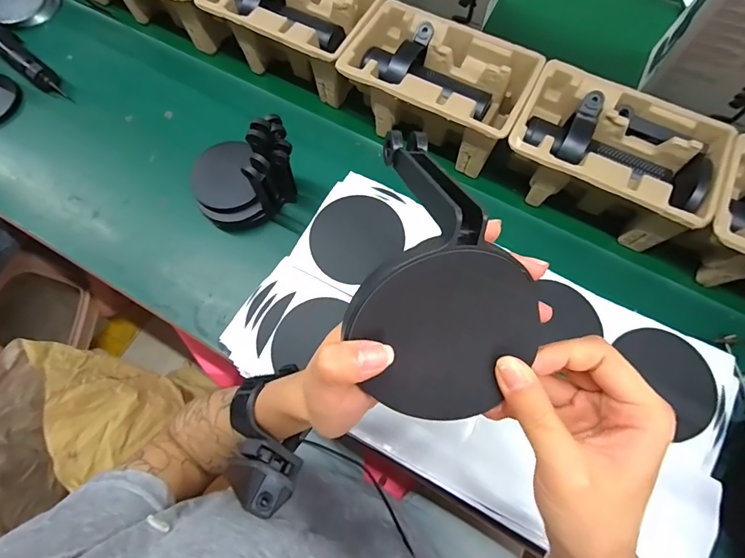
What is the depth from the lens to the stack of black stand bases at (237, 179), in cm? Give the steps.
Opposite edges: (193, 194), (291, 145)
True size across the view ~ 13.3 cm
Size in pixels = sqrt((291 - 193)**2 + (194 - 145)**2) = 110 px
Focal length ~ 410 px
Depth = focal length * true size / size in pixels = 410 * 13.3 / 110 = 49.6 cm
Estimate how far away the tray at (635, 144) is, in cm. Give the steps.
Opposite edges: (514, 125), (717, 203)
True size across the view ~ 26.8 cm
Size in pixels = sqrt((717 - 514)**2 + (203 - 125)**2) = 217 px
Depth = focal length * true size / size in pixels = 410 * 26.8 / 217 = 50.6 cm
